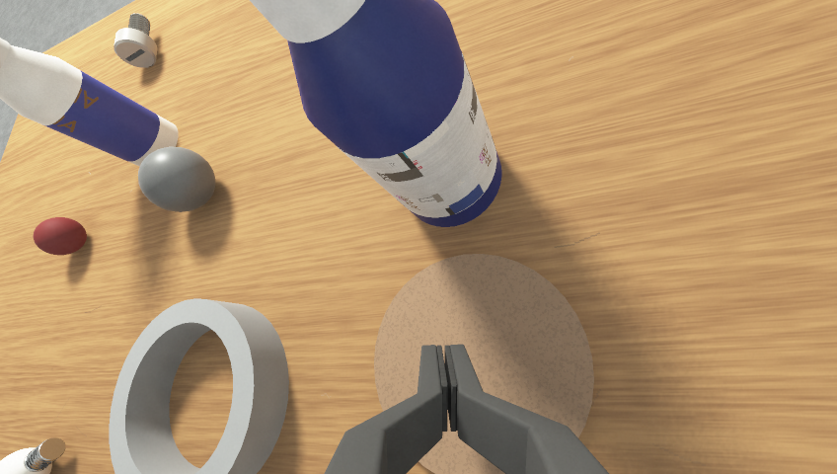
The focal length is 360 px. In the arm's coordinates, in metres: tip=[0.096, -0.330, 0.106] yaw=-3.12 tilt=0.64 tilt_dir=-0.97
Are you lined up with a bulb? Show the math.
Bulb: at (34, 458)
Spot straight below the gripper: (460, 362)
Gap right in the picture ~ -0.264 m
Gap up in the picture ~ -0.053 m
Picture right, in the arm's axes = (cos(yaw), sin(yaw)) = (cos(-3.12), sin(-3.12)) = (-1.000, -0.022)
Picture up, in the arm's axes = (-sin(yaw), cos(yaw)) = (0.022, -1.000)
Move = gap right * picture right + gap up * picture up = -0.264 * (-1.000, -0.022) + (-0.053) * (0.022, -1.000) = (0.263, 0.059) m
Goal = tip + move = (0.096, -0.330) + (0.263, 0.059) = (0.359, -0.271) m
Length of the move = sqrt(0.263**2 + 0.059**2) = 0.270 m
Lined up (within 0.02 m)? 0.270 >= 0.02, so no
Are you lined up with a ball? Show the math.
Ball: at (177, 179)
Spot straight below the gripper: (460, 362)
Gap right in the picture ~ -0.167 m
Gap up in the picture ~ 0.109 m
Picture right, in the arm's axes = (cos(yaw), sin(yaw)) = (cos(-3.12), sin(-3.12)) = (-1.000, -0.022)
Picture up, in the arm's axes = (-sin(yaw), cos(yaw)) = (0.022, -1.000)
Move = gap right * picture right + gap up * picture up = -0.167 * (-1.000, -0.022) + 0.109 * (0.022, -1.000) = (0.169, -0.105) m
Goal = tip + move = (0.096, -0.330) + (0.169, -0.105) = (0.265, -0.435) m
Length of the move = sqrt(0.169**2 + (-0.105)**2) = 0.199 m
Lined up (within 0.02 m)? 0.199 >= 0.02, so no
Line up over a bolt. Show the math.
Bolt: at (136, 42)
Spot straight below the gripper: (460, 362)
Gap right in the picture ~ -0.275 m
Gap up in the picture ~ 0.268 m
Picture right, in the arm's axes = (cos(yaw), sin(yaw)) = (cos(-3.12), sin(-3.12)) = (-1.000, -0.022)
Picture up, in the arm's axes = (-sin(yaw), cos(yaw)) = (0.022, -1.000)
Move = gap right * picture right + gap up * picture up = -0.275 * (-1.000, -0.022) + 0.268 * (0.022, -1.000) = (0.281, -0.262) m
Goal = tip + move = (0.096, -0.330) + (0.281, -0.262) = (0.377, -0.592) m
Length of the move = sqrt(0.281**2 + (-0.262)**2) = 0.384 m
Already lined up (within 0.02 m)? 0.384 >= 0.02, so no
